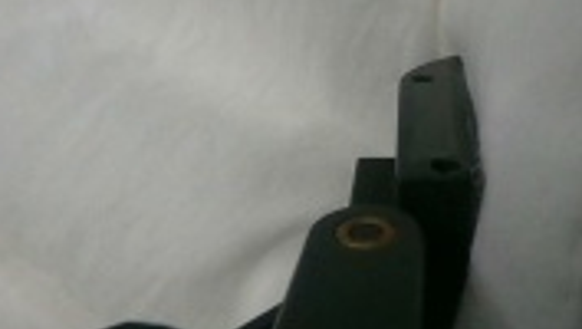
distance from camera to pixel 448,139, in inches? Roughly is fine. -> Roughly 3 inches.
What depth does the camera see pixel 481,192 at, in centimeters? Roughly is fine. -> Depth: 8 centimeters.
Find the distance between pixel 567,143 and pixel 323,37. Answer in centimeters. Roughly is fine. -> That's roughly 9 centimeters.
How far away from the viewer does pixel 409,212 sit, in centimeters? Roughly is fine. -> Looks like 8 centimeters.
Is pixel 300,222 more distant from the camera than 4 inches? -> Yes
